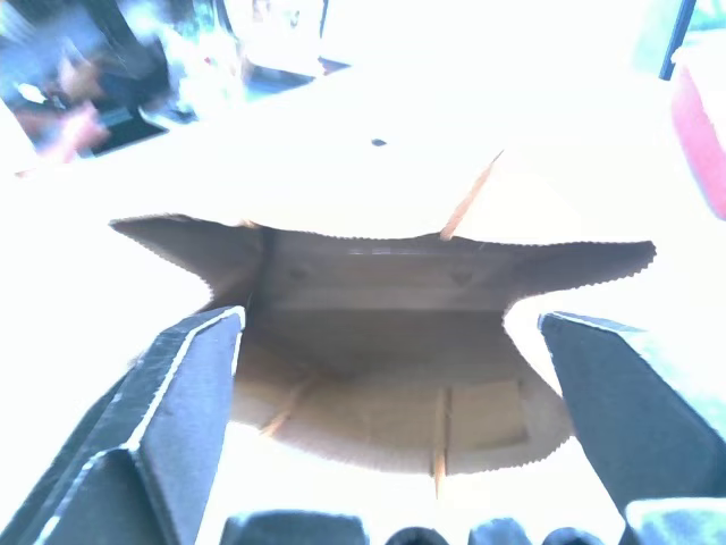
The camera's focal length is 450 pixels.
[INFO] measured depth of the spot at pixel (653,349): 7.2 cm
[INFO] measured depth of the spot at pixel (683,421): 6.1 cm
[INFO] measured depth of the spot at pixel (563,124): 47.8 cm
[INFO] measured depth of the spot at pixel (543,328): 10.3 cm
